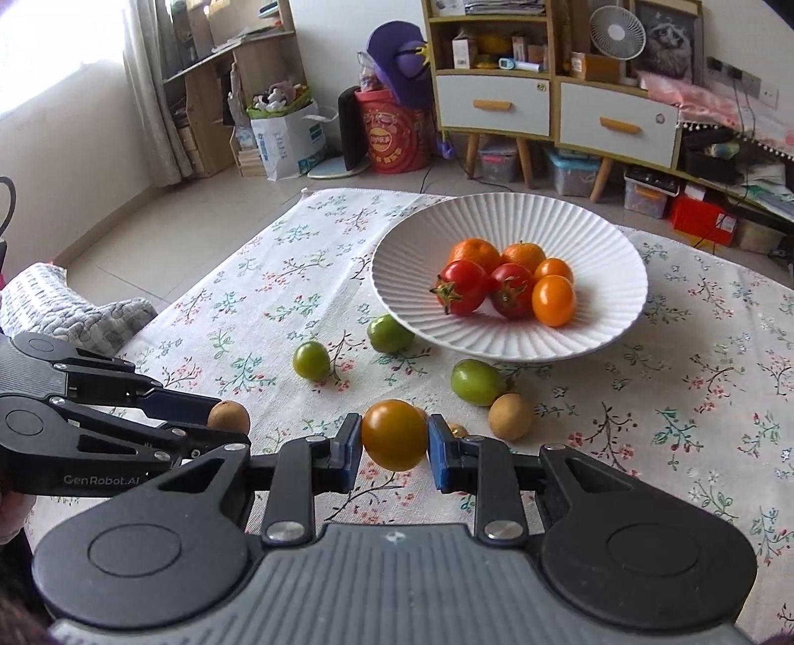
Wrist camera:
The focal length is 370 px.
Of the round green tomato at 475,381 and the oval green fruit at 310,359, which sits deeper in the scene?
oval green fruit

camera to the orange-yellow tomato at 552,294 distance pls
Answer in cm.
21.5

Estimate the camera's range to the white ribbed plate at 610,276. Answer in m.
0.240

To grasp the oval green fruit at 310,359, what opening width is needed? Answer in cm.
2.7

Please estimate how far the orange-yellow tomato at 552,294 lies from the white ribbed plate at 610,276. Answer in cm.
7.1

